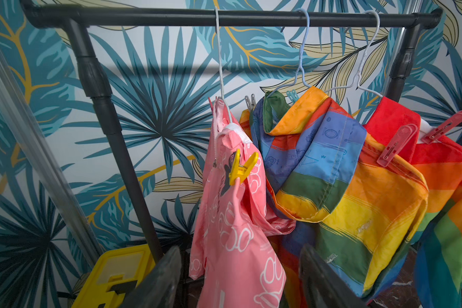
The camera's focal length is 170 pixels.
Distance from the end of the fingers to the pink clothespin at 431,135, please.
I estimate 14.3 inches.
